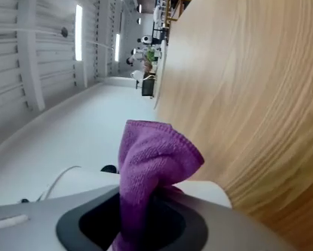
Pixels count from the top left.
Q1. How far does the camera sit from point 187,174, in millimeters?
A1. 89 mm.

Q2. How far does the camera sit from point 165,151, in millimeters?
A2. 80 mm.

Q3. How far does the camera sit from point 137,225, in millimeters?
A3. 73 mm.

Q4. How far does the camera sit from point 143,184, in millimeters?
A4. 73 mm.

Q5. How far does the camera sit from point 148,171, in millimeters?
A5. 75 mm.

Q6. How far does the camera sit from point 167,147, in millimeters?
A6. 80 mm.

